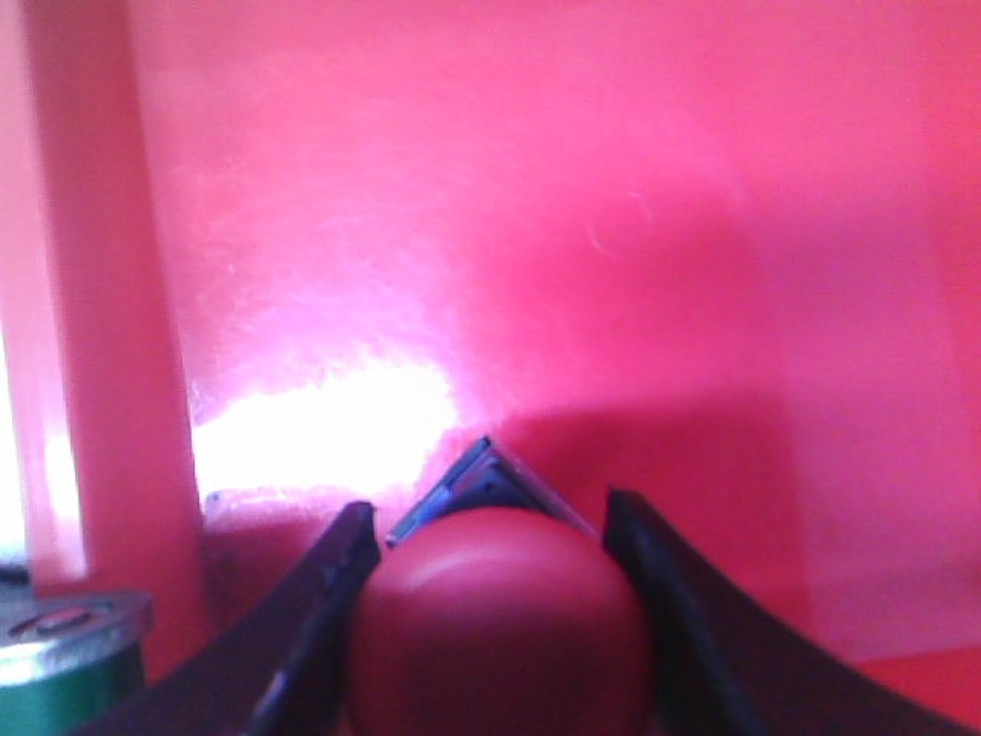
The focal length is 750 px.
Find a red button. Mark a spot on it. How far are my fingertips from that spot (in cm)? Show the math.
Where the fingertips would meet: at (505, 557), depth ≈ 11.7 cm
Red button: at (498, 621), depth ≈ 8.7 cm
Forward = object depth - fingertip depth = 8.7 - 11.7 = -3.0 cm
Right of the fingertips ≈ -0.1 cm
Down from the fingertips ≈ -0.1 cm
Total distance = √(forward² + right² + down²) = √((-3.0)² + (-0.1)² + (-0.1)²) = 3.0 cm
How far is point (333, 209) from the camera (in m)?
0.188
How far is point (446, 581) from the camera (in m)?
0.088
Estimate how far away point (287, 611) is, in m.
0.082
